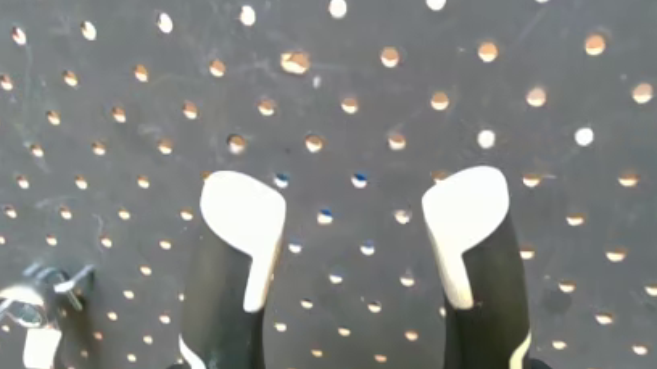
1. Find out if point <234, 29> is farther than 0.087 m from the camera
Yes.
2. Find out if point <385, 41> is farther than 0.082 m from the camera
Yes.
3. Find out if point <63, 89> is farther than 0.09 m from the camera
Yes.
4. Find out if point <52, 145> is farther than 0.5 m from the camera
No.
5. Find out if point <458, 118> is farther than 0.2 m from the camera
No.
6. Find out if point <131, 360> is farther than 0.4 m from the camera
No.
